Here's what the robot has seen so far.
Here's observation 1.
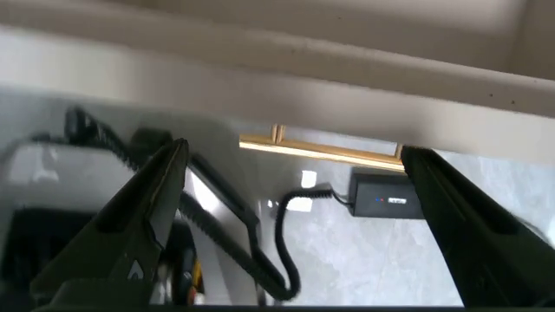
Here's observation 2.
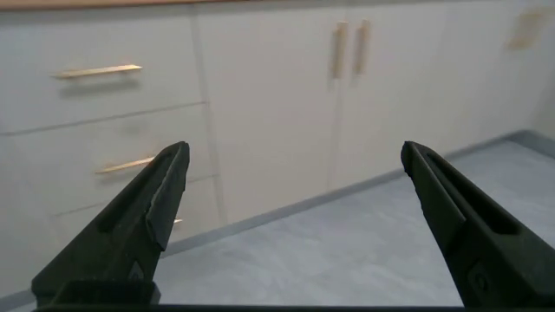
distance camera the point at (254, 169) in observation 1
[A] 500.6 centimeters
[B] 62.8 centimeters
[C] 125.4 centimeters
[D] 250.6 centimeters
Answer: B
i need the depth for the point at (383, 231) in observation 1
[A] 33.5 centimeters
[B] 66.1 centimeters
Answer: B
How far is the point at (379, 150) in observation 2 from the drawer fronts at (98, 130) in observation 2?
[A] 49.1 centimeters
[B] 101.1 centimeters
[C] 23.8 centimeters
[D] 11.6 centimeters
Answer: B
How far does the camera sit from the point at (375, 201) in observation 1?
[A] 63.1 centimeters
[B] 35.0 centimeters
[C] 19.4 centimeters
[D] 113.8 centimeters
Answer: A
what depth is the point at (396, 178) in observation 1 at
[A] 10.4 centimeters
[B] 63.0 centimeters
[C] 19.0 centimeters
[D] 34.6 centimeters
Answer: B
